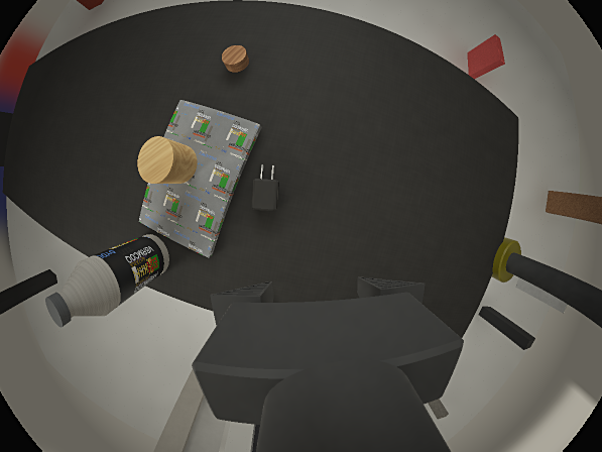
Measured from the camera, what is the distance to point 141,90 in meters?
0.226

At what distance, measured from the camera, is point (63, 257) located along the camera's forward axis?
1177 millimetres

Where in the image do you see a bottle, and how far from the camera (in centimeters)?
(109, 279), 15.1 centimeters

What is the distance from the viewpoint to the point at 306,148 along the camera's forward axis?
256 millimetres

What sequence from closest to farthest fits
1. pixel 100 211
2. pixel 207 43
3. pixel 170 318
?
pixel 207 43 → pixel 100 211 → pixel 170 318

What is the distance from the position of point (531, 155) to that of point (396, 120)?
241.0 centimetres

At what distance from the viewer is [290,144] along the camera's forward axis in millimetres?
255

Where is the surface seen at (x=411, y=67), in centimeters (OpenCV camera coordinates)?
(17.0, -24.3, 23.6)

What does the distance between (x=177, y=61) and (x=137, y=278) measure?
1.031 ft

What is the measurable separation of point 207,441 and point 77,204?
4.427 ft

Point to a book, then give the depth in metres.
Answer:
[211, 181], 0.245 metres

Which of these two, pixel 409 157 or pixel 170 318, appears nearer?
pixel 409 157

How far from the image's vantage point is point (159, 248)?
256 mm

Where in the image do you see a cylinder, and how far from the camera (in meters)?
[166, 161], 0.183 meters

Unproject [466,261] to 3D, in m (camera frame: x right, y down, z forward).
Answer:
(0.288, 0.064, 0.295)

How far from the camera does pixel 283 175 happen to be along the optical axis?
0.857 feet

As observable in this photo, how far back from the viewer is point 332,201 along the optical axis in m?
0.269

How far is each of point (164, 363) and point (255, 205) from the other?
2060mm

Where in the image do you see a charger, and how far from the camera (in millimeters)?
(265,193), 238 millimeters

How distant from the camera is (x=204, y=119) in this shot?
0.231 m
